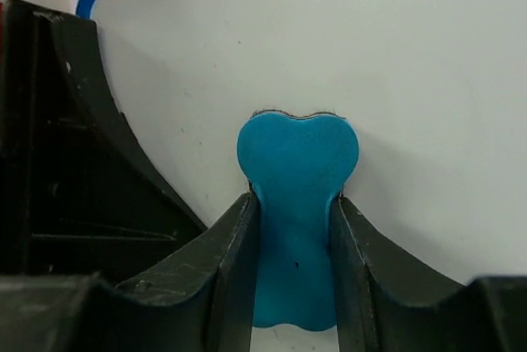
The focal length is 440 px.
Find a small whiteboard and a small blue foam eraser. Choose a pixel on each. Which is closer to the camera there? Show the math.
Small whiteboard: pixel (469, 19), depth: about 16.4 cm
Small blue foam eraser: pixel (296, 160), depth: about 13.6 cm
Comparison: 13.6 < 16.4
Answer: small blue foam eraser
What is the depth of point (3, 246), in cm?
15.1
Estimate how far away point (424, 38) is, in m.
0.165
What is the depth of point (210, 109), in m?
0.172
